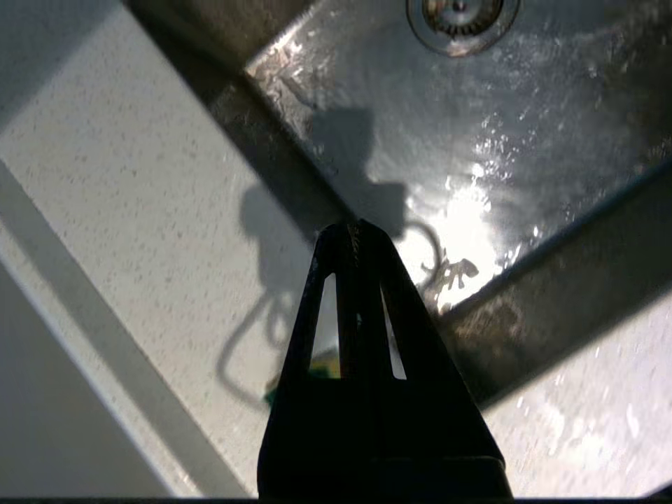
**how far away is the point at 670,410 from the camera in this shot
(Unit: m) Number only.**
0.305

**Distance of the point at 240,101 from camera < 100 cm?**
Yep

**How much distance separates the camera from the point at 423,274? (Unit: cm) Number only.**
54.1

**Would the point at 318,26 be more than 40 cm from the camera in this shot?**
Yep

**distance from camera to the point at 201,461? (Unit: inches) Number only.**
13.0

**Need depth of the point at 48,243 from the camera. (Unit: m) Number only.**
0.348

